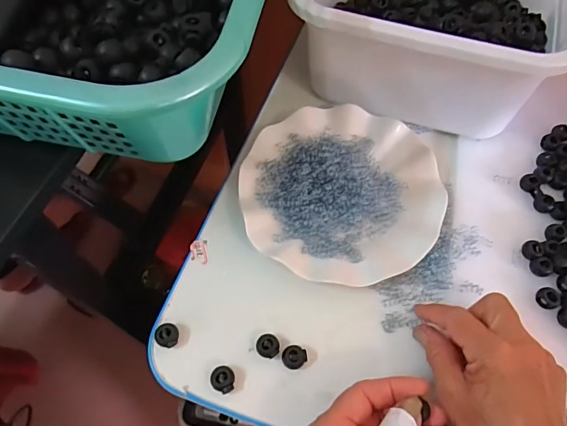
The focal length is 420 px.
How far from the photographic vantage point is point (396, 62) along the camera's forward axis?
0.38 meters

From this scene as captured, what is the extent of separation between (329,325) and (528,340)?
14.5cm

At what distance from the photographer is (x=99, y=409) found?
2.888 ft

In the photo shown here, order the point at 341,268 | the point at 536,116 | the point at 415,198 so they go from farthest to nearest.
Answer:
the point at 536,116, the point at 415,198, the point at 341,268

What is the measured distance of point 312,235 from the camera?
0.37 m

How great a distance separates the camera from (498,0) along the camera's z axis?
1.430 ft

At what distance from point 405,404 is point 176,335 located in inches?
7.00

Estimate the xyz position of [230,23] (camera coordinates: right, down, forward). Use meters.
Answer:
(-0.027, -0.099, 0.220)

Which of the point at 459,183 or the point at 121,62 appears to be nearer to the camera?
the point at 121,62

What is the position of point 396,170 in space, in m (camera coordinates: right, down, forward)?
(0.111, -0.042, 0.407)

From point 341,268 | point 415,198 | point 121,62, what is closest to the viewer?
point 121,62

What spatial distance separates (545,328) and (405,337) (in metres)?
0.12

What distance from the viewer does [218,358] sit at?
1.094ft

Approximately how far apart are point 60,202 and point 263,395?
0.28 m

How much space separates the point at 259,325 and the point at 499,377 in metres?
0.18

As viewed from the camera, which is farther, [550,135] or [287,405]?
[550,135]

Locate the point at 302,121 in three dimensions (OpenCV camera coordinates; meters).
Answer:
(0.019, -0.091, 0.418)

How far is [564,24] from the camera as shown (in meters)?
0.37

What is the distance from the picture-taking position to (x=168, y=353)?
331 mm

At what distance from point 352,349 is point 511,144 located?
0.27m

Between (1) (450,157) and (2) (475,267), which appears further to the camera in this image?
(1) (450,157)

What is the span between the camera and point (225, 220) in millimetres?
391

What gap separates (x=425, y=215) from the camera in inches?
14.84
